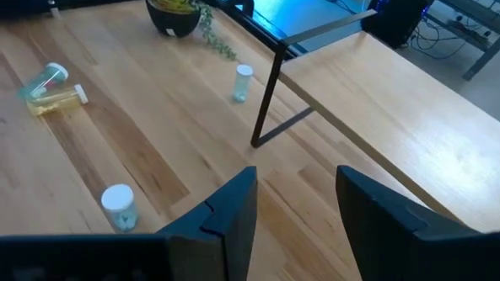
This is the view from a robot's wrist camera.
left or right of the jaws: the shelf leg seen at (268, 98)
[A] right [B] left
[B] left

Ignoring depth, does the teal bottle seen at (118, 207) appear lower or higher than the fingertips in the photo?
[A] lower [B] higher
[A] lower

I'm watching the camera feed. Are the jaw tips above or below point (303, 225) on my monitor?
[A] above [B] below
[A] above

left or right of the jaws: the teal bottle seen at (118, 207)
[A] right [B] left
[B] left

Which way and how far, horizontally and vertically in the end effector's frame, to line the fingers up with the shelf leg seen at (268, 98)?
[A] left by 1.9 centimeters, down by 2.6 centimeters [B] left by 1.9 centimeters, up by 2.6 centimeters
[A] left by 1.9 centimeters, down by 2.6 centimeters

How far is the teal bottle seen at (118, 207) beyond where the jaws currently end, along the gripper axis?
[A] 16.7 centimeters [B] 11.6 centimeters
[B] 11.6 centimeters

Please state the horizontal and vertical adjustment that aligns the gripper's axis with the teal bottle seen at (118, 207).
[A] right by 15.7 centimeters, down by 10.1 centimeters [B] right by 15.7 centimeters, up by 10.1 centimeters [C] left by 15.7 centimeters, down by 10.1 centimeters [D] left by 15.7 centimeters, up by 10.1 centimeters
[C] left by 15.7 centimeters, down by 10.1 centimeters

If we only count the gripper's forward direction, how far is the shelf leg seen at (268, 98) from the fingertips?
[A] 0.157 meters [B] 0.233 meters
[B] 0.233 meters

